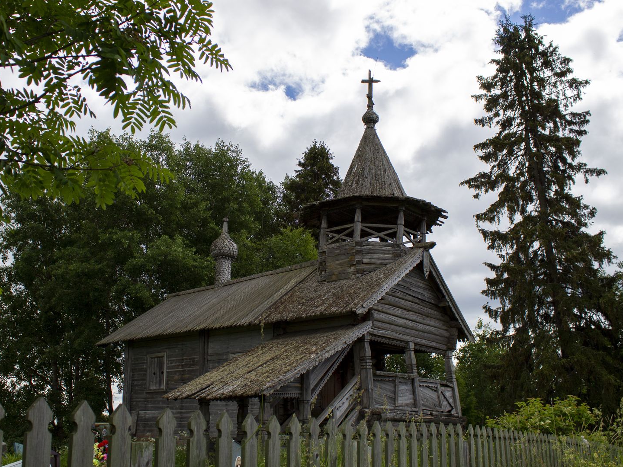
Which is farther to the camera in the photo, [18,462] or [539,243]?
[539,243]

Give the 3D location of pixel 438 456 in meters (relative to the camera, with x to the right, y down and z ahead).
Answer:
(1.31, 2.32, 6.31)

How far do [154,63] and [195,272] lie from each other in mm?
29685

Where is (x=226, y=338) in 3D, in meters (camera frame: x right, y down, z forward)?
(-2.68, 3.32, 18.80)

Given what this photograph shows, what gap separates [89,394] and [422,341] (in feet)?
68.6

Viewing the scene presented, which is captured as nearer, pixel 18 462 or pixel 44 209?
pixel 18 462

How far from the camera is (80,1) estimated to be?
3727 mm

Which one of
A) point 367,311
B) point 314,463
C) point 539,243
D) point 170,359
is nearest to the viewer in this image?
point 314,463

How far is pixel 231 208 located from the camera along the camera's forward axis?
37715mm

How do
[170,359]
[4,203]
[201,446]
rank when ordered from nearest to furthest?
[201,446], [170,359], [4,203]

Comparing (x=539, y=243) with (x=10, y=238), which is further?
(x=10, y=238)

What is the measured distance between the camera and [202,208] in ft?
118

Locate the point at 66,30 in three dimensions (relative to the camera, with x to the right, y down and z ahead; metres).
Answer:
(-1.50, -1.24, 3.60)

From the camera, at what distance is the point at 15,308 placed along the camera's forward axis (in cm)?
3398

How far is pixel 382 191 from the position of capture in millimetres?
19357

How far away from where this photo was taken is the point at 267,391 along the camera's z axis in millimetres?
12156

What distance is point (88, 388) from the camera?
3148cm

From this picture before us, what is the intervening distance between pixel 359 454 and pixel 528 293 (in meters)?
22.4

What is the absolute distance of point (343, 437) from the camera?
15.8 feet

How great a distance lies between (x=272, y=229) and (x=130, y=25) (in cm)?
3928

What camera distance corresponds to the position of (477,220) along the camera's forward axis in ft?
92.9

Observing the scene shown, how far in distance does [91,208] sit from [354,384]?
83.0 ft

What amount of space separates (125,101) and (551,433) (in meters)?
14.4
